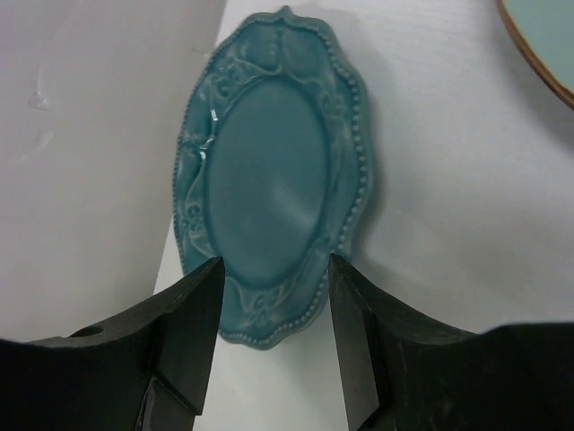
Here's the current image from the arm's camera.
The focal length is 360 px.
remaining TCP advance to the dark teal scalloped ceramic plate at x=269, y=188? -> 0.079 metres
